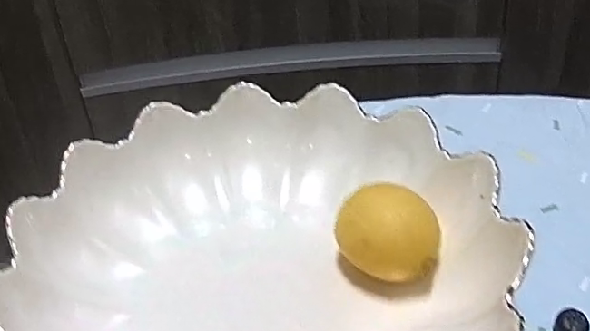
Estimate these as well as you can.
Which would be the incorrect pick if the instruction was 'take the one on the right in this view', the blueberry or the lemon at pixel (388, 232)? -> The lemon.
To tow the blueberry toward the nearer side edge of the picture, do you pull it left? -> No.
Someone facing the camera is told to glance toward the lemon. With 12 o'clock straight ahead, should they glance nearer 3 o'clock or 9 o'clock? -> 9 o'clock.
